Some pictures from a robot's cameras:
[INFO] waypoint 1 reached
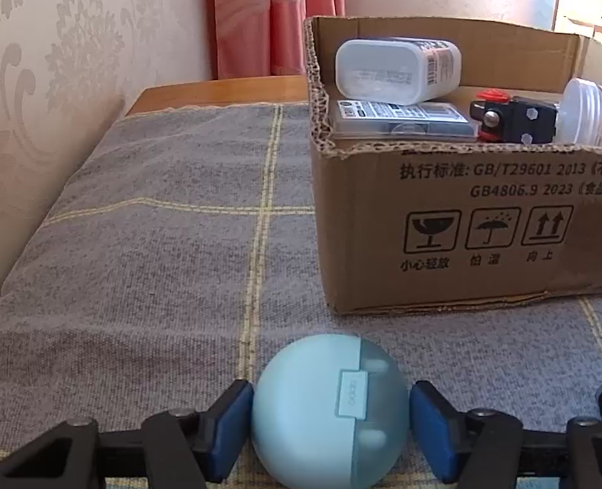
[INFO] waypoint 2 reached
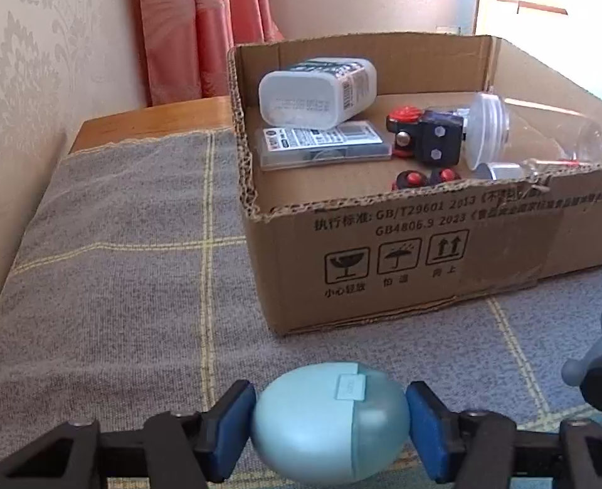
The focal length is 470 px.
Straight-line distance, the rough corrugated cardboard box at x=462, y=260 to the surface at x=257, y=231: 4.0 in.
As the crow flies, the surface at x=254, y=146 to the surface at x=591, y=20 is 52.3 in.
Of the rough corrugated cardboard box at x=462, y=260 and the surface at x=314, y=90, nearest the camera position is the rough corrugated cardboard box at x=462, y=260.
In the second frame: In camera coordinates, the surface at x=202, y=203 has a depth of 12.3 in.
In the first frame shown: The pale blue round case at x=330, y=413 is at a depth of 4.8 in.
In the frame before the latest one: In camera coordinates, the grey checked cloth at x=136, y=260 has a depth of 8.5 in.
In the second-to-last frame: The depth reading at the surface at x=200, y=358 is 6.9 in.
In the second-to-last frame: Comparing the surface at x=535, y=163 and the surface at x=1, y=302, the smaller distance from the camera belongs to the surface at x=535, y=163.
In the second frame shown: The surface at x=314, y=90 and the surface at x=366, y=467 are 10.1 in apart.
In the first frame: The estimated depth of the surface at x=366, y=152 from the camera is 5.6 in.
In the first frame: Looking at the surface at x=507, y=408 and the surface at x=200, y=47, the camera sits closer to the surface at x=507, y=408.
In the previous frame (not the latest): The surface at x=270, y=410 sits 5.0 in from the camera.
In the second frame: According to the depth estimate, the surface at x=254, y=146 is 12.8 in from the camera.
